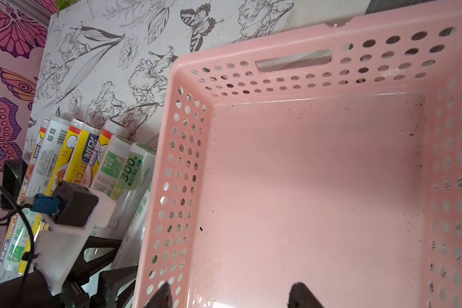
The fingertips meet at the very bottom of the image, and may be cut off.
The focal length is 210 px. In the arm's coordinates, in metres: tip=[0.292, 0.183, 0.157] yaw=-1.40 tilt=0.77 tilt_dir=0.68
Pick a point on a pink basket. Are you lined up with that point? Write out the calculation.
Pink basket: at (333, 175)
Where the gripper would land if lowered vertically: (289, 254)
Error right in the image ≈ 0.048 m
Error up in the image ≈ 0.076 m
Image right, in the arm's axes = (cos(yaw), sin(yaw)) = (cos(-1.40), sin(-1.40)) = (0.170, -0.985)
Image up, in the arm's axes = (-sin(yaw), cos(yaw)) = (0.985, 0.170)
Move = error right × image right + error up × image up = 0.048 × (0.170, -0.985) + 0.076 × (0.985, 0.170) = (0.083, -0.034) m
New position = tip + move = (0.292, 0.183) + (0.083, -0.034) = (0.375, 0.149) m
Length of the move = √(0.083² + (-0.034)²) = 0.090 m
Lined up (within 0.02 m)? 0.090 ≥ 0.02, so no
